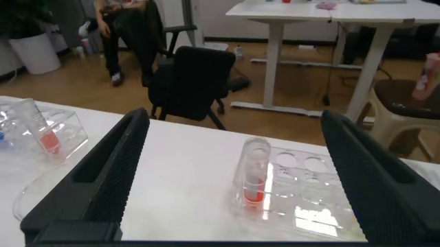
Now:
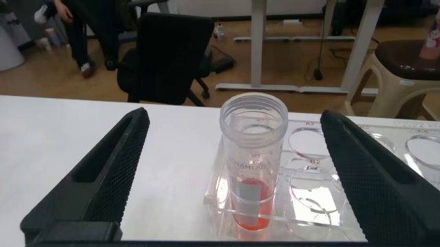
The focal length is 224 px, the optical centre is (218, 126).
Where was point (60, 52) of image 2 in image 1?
[91, 60]
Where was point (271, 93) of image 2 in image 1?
[281, 114]
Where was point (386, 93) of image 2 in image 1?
[380, 125]
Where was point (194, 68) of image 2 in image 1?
[216, 92]
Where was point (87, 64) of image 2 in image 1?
[118, 74]
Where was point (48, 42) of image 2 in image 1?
[82, 50]
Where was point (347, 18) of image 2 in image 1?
[359, 48]
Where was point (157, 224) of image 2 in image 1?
[200, 200]
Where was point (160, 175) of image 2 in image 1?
[201, 173]
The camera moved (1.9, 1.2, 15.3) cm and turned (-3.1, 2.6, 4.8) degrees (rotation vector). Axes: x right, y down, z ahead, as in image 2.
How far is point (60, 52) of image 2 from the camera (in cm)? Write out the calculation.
Match in image 1: (91, 60)
Lens distortion: small
Without the rotation = (91, 60) rotated by (3.1, -2.6, -4.8) degrees = (69, 56)
Shift in x = 69 - 60 = 9 px, too small to triangulate
Depth: about 256.5 cm
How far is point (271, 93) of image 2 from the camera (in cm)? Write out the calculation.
Match in image 1: (281, 114)
Lens distortion: small
Without the rotation = (281, 114) rotated by (3.1, -2.6, -4.8) degrees = (269, 97)
Shift in y = 97 - 93 = 4 px, too small to triangulate
Depth: about 155.6 cm
